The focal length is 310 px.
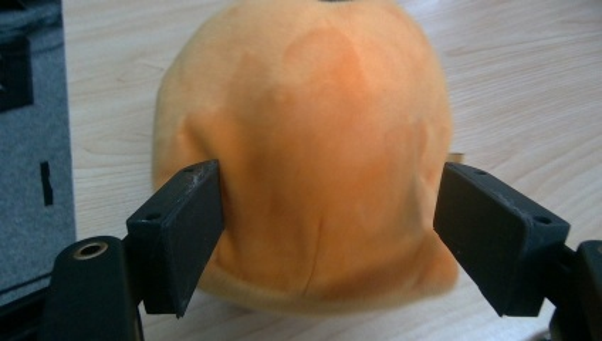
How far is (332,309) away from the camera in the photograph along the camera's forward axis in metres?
0.147

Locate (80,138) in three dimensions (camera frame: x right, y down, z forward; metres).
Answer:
(-0.139, -0.020, 0.193)

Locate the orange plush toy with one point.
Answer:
(305, 149)

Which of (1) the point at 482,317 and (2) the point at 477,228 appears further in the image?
(1) the point at 482,317

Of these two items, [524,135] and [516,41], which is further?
[516,41]

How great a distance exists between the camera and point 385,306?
15.1 centimetres

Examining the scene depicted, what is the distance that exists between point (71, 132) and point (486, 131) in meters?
0.267

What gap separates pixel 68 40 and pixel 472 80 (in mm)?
304

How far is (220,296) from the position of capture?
150mm

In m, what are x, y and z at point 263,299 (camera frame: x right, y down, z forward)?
(-0.017, 0.062, 0.148)

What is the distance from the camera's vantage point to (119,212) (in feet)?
0.561

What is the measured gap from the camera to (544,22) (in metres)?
0.257

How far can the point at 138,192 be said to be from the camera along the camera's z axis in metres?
0.177

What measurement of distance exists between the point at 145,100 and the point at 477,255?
20.9 centimetres

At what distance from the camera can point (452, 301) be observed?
15.6cm

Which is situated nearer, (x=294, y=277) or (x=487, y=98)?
(x=294, y=277)

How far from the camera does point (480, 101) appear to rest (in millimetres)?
215

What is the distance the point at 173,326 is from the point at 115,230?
0.061 m
